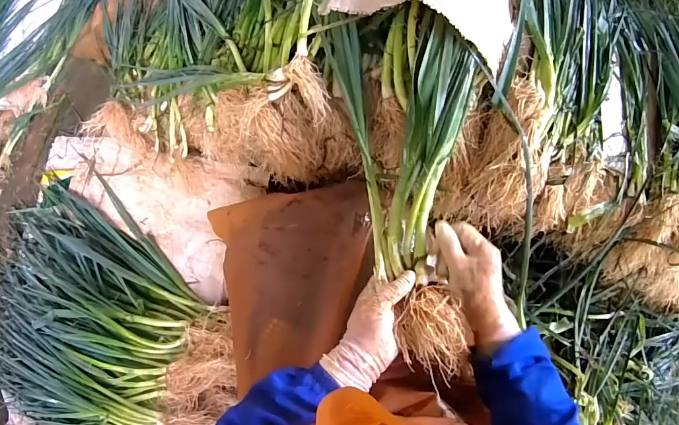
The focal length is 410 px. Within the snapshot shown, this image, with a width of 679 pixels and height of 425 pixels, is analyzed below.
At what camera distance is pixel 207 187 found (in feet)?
2.93

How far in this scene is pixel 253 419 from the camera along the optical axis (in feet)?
1.27

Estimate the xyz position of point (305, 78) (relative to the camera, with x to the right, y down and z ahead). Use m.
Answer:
(-0.044, -0.177, 0.513)

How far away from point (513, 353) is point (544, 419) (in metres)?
0.09

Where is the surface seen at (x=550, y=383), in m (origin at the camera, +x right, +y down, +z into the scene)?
(0.247, 0.190, 0.393)

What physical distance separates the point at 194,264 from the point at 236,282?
36.2cm

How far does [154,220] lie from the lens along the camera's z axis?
3.001 feet

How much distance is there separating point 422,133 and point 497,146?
13.3 centimetres

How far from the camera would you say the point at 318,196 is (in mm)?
572

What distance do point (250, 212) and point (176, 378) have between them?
38.8 centimetres

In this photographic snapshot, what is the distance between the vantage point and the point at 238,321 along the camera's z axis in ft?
1.82

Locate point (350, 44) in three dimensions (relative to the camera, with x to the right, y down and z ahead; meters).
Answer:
(0.015, -0.235, 0.532)

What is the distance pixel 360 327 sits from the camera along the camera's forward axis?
1.390ft

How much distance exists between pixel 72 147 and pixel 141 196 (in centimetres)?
36.7

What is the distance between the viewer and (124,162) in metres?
0.96

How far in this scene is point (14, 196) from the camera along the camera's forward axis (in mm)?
1040

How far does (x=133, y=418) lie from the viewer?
2.227 ft
